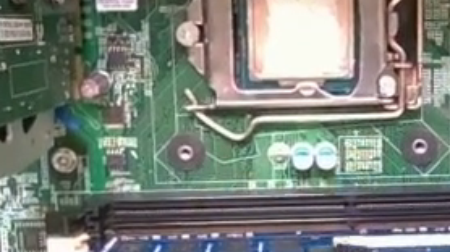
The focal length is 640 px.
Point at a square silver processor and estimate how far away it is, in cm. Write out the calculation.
Pixel: (301, 16)
Edge pixels: (248, 29), (354, 27)
Size in pixels = √((354 − 248)² + (29 − 27)²) = 106 px
Physical size ≈ 3.2 cm
Distance from the camera = focal length × physical size / size in pixels = 640 × 3.2 / 106 = 19.3 cm
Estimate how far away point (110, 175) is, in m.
0.206
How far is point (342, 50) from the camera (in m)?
0.198
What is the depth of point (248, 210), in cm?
20.3
